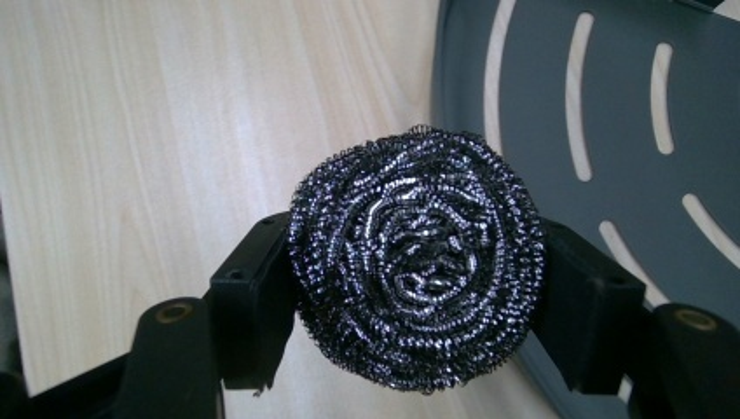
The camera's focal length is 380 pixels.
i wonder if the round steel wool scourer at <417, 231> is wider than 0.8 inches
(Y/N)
Y
